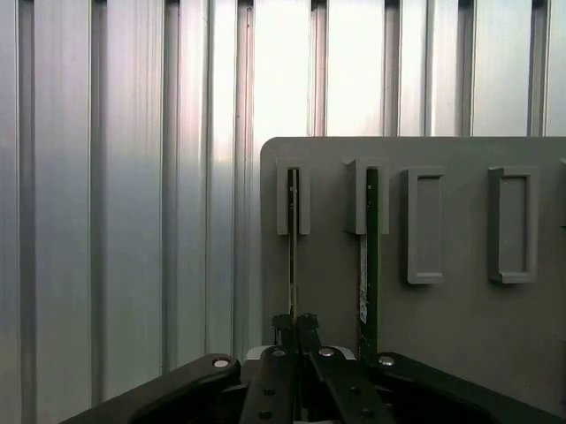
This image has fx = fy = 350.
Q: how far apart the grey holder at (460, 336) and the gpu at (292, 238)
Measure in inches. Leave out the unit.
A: 4.1
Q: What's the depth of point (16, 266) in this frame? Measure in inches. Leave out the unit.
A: 7.5
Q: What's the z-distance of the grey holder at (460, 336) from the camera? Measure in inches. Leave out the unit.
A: 7.2
